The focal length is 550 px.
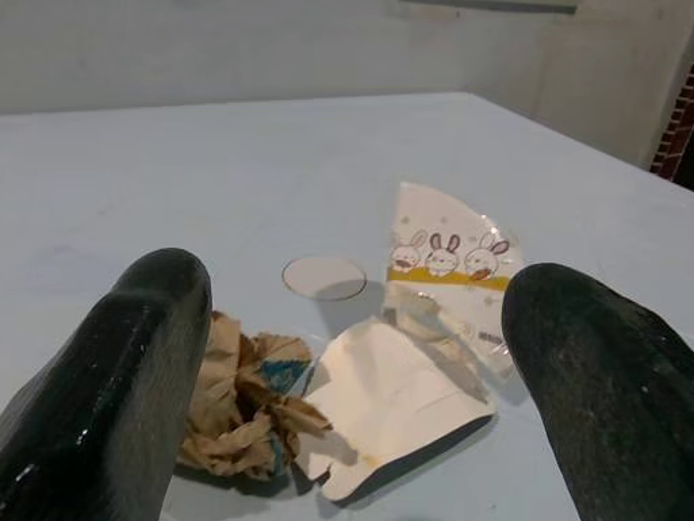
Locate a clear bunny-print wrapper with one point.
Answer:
[449,256]

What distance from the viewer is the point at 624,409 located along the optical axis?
0.071 m

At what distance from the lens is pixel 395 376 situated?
9.16 inches

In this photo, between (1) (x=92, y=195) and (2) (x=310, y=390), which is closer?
(2) (x=310, y=390)

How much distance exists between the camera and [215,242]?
34.5cm

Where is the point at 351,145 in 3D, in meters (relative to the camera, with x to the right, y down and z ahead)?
(0.004, -0.113, 0.538)

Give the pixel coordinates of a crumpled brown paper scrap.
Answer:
[238,394]

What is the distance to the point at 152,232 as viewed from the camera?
1.152 feet

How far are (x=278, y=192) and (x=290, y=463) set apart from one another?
0.259 m

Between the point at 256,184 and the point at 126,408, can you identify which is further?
the point at 256,184

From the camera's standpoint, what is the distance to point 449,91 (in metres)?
0.802

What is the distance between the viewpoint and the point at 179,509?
0.184m

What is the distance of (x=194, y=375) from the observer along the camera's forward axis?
0.095 metres

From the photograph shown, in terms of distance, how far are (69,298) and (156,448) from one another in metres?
0.240

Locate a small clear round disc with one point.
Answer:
(324, 276)

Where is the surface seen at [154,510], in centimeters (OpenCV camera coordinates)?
(-2.7, 3.5, 7.7)

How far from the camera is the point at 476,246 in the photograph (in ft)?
0.827

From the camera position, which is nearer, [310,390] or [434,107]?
[310,390]

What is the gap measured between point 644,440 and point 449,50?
2.588 feet

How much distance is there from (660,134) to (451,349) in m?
0.921
